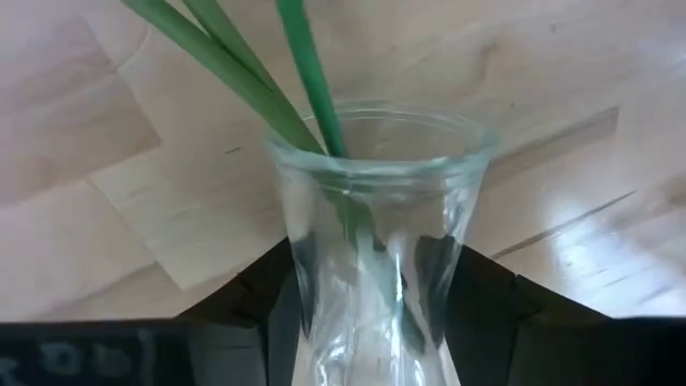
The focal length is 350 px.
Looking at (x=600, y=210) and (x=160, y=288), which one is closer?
(x=160, y=288)

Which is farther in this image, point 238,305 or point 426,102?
point 426,102

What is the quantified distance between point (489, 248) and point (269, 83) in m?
0.100

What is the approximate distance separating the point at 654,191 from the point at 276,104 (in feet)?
0.505

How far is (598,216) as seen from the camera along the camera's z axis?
0.453ft

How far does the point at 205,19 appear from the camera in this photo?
74 mm

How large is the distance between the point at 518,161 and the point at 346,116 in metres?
0.062

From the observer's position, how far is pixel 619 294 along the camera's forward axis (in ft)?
0.565

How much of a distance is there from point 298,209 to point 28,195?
6.4 centimetres

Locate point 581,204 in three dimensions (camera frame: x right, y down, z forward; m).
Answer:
(0.092, 0.006, 0.132)

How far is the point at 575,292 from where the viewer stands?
16.1cm

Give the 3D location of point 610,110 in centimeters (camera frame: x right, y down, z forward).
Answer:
(8.9, -2.6, 11.3)

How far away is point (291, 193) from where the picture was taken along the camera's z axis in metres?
0.094

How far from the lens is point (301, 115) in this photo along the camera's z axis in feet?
0.292

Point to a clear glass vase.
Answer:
(374, 214)

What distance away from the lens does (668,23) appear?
0.103m

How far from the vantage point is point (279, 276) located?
7.5 centimetres
